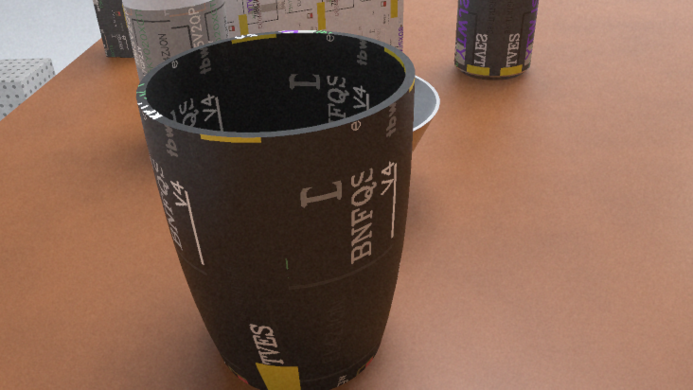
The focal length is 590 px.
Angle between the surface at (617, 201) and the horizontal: 0 degrees
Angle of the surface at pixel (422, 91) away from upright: 24 degrees
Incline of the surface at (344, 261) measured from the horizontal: 87 degrees
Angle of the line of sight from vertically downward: 57 degrees
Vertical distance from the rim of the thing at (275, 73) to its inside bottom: 0.10 m
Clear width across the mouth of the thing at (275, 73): 0.08 m
